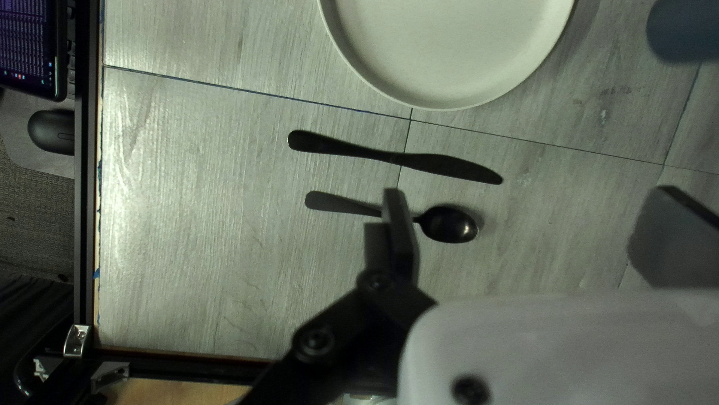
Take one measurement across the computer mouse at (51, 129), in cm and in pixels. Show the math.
True span ~ 8.4 cm
Endpoints: (51, 110), (51, 151)
Span in pixels = 151 - 110 = 41 px
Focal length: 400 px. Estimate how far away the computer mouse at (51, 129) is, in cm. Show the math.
Distance = focal length * true span / span in pixels = 400 * 8.4 / 41 = 82.0 cm
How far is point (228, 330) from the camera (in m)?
0.467
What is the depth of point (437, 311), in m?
0.082
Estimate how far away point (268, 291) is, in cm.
46.0
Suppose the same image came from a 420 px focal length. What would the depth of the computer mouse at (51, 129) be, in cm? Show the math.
Distance = focal length * true span / span in pixels = 420 * 8.4 / 41 = 86.0 cm
